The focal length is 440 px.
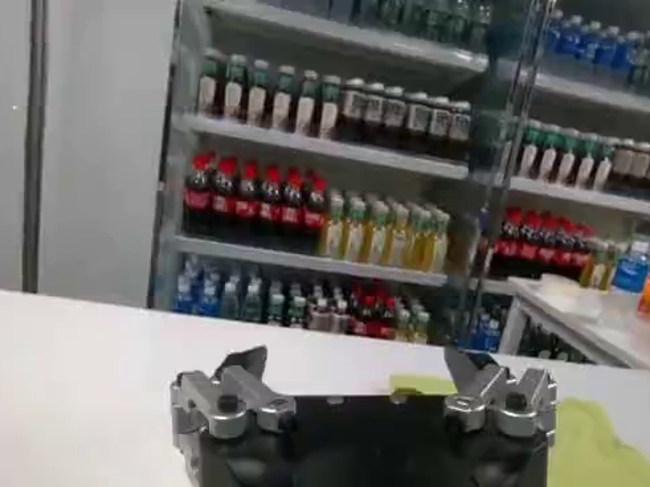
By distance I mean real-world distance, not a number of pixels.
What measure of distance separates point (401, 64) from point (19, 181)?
62.41 inches

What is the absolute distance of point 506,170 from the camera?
1291 millimetres

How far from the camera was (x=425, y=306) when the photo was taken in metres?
1.587

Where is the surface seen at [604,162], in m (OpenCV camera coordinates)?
(0.975, -0.284, 1.502)

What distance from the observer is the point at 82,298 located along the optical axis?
1.934 m

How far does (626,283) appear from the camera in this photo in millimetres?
992

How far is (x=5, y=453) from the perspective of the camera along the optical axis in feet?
1.150

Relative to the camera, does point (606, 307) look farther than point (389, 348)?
Yes

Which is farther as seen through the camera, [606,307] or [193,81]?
[193,81]

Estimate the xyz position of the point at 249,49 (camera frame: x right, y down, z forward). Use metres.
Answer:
(-0.267, -0.688, 1.558)

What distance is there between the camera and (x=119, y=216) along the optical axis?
6.142ft

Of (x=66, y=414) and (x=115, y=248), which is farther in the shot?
(x=115, y=248)

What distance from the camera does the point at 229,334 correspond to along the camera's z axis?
0.630 m

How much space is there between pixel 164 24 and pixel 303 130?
0.851 meters

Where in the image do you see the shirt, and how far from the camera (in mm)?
(589, 443), 483 mm

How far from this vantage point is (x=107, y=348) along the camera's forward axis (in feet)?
1.749

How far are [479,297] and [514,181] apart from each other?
1.303ft

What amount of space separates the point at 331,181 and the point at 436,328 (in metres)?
0.664
